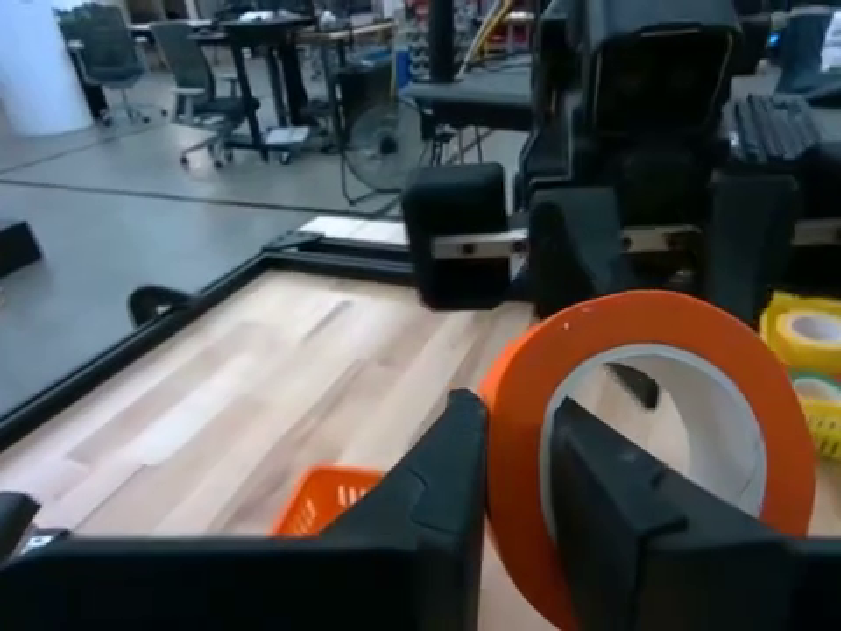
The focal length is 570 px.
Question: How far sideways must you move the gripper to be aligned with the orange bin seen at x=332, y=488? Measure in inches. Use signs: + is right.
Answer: -4.0

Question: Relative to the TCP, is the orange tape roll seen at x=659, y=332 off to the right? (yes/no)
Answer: Yes.

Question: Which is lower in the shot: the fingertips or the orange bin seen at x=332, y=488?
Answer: The orange bin seen at x=332, y=488.

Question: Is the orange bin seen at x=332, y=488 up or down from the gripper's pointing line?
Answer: down

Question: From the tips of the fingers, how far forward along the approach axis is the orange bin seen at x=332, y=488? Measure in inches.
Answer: 9.1

